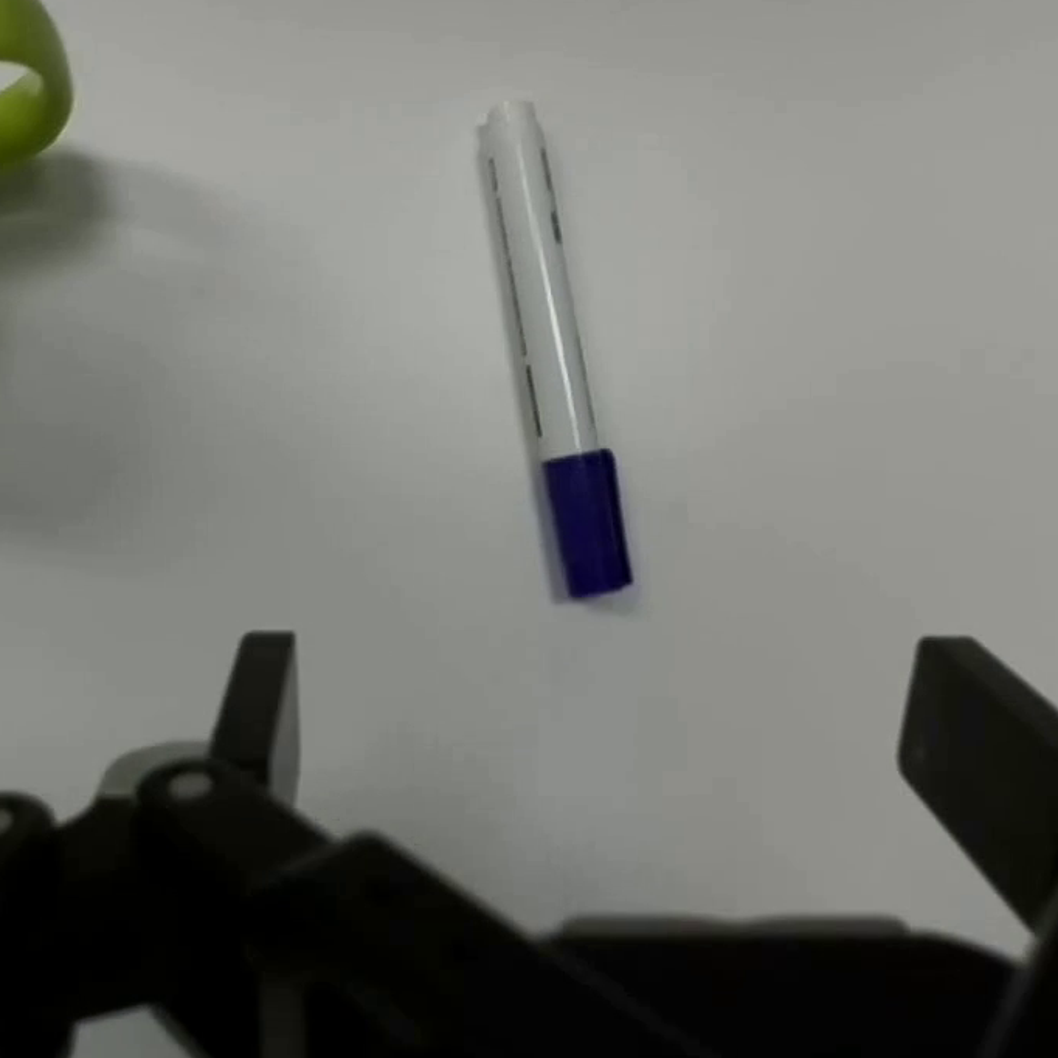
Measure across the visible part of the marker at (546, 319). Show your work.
True size: about 13.1 cm
Opposite edges: (502, 104), (604, 593)
Size in the image = sqrt((604 - 502)^2 + (593 - 104)^2) = 500 px
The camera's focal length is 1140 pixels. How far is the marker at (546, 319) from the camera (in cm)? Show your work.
Depth = focal length * true size / size in the image = 1140 * 13.1 / 500 = 29.9 cm
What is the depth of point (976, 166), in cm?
32.0
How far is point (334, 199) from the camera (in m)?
0.30
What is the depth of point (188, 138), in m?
0.29
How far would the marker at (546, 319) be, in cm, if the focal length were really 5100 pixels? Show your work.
Depth = focal length * true size / size in the image = 5100 * 13.1 / 500 = 133.6 cm
